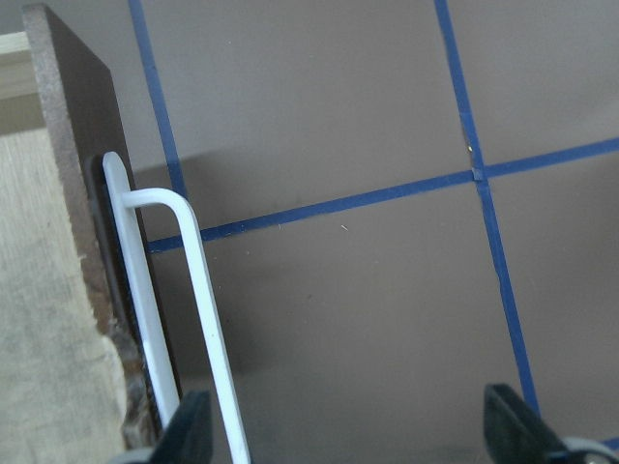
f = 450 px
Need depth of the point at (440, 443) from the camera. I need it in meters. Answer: 0.368 m.
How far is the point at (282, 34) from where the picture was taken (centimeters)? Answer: 36.2 cm.
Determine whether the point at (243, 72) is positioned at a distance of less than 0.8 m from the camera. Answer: Yes.
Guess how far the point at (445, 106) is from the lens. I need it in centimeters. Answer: 36.4 cm.
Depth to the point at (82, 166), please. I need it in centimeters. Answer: 19.3 cm.
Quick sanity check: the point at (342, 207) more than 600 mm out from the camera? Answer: No.
